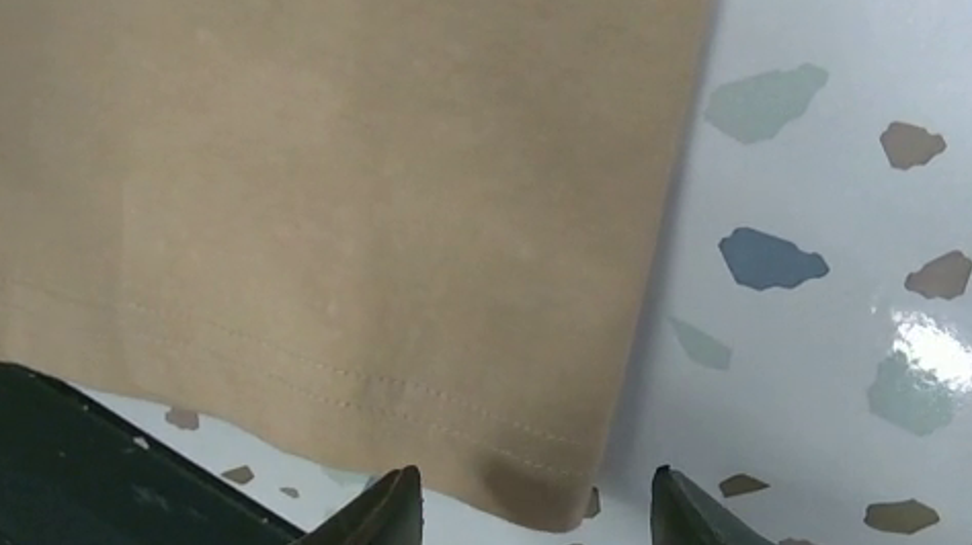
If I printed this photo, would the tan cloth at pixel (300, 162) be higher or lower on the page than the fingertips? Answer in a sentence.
In the photo, the tan cloth at pixel (300, 162) appears higher than the fingertips.
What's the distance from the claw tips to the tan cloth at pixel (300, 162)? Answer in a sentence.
Measured from the fingertips, the tan cloth at pixel (300, 162) is 84 millimeters away.
